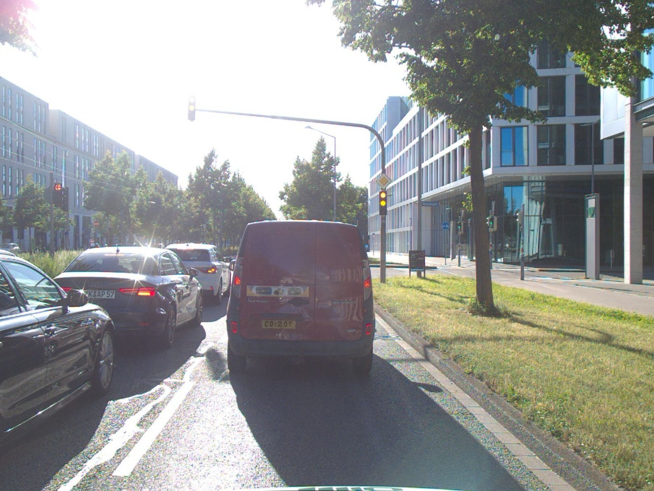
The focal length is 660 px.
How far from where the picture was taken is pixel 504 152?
1968 inches

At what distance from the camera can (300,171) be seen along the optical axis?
223ft

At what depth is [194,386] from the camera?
707 cm

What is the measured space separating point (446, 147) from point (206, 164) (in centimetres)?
2463

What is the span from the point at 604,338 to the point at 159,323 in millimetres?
6737

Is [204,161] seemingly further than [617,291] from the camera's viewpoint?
Yes

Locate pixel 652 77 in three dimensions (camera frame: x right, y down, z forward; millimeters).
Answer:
(6318, -3108, 12905)

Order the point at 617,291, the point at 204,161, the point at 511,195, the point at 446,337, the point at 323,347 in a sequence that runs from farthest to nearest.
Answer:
the point at 204,161 → the point at 511,195 → the point at 617,291 → the point at 446,337 → the point at 323,347

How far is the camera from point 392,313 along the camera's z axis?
13.9 meters

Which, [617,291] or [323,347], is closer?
[323,347]

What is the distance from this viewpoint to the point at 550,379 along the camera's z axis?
6.90 m

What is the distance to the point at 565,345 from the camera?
9.42m

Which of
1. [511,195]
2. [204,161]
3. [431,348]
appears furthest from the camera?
[204,161]

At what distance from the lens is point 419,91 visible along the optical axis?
15.3 m

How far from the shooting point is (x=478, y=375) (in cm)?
739

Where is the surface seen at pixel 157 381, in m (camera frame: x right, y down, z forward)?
(-1.88, 1.43, 7.28)

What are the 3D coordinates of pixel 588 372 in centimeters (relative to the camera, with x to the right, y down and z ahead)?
(293, 135, 744)

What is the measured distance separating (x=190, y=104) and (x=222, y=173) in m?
45.9

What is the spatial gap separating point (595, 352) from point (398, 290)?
10.9 metres

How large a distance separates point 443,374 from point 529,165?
43949mm

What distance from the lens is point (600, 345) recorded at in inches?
376

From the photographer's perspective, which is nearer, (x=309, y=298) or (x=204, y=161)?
(x=309, y=298)

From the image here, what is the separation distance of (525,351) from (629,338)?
2.66 m
